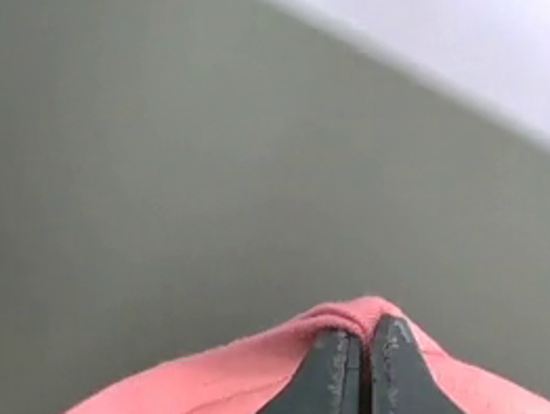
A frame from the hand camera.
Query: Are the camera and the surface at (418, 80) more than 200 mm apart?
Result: Yes
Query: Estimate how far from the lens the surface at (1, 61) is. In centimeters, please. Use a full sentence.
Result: The range from the camera to the surface at (1, 61) is 46.4 cm.
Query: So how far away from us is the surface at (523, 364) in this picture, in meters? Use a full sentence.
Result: Seen from the camera, the surface at (523, 364) lies at a depth of 0.590 m.
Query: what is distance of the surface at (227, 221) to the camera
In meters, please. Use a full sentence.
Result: The surface at (227, 221) lies at roughly 0.505 m from the camera.
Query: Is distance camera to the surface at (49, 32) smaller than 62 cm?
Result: Yes
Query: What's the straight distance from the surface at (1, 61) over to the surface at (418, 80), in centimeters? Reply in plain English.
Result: Straight-line distance, the surface at (1, 61) to the surface at (418, 80): 28.5 cm.
